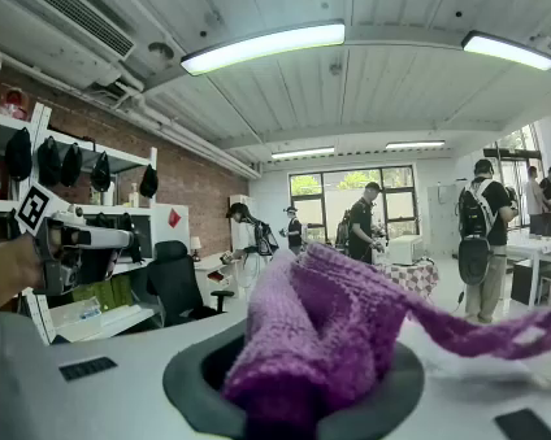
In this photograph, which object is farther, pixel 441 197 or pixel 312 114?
pixel 441 197

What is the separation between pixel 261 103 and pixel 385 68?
1776 millimetres

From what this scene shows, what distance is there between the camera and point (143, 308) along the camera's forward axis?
161.6 centimetres

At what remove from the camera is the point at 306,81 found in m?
2.17

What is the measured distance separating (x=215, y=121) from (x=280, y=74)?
1555 millimetres

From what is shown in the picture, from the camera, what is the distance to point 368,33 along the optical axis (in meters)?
1.22

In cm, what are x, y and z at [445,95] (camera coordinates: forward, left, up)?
(206.2, -259.2, 192.0)

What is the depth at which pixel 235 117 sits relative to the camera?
306.0 centimetres

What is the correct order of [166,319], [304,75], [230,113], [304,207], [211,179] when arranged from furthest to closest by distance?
[304,207] → [211,179] → [230,113] → [304,75] → [166,319]

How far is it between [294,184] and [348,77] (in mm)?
3884

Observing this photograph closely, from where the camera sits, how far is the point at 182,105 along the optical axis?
2.52 m

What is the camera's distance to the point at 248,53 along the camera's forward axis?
4.124ft

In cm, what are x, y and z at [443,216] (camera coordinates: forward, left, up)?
(422.1, -449.9, 5.3)

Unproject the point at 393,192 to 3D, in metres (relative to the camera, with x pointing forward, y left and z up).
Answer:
(5.188, -3.471, 0.786)

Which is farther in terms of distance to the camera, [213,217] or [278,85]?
[213,217]

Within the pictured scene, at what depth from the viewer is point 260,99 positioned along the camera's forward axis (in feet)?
8.48

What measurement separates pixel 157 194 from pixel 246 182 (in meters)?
3.61

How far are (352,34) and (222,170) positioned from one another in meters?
3.96

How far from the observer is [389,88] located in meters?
2.19

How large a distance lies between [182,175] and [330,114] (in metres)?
2.77

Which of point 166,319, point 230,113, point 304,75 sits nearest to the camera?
point 166,319

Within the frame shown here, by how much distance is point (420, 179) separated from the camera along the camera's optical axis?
4.75 m
